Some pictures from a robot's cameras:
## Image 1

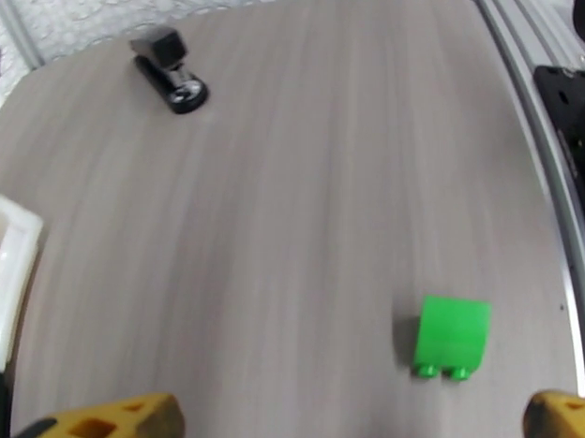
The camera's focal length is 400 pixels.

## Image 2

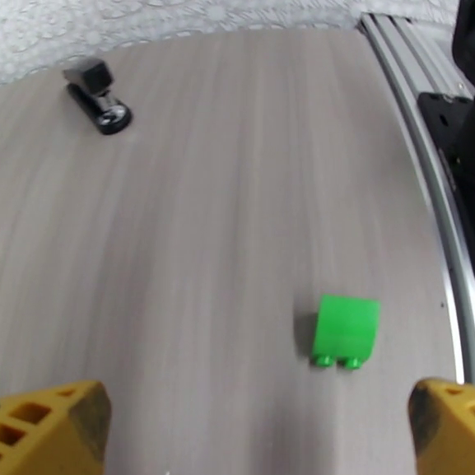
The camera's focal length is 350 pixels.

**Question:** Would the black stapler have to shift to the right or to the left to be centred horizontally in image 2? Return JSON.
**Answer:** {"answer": "right"}

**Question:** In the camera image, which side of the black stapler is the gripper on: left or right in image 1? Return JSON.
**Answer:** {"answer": "right"}

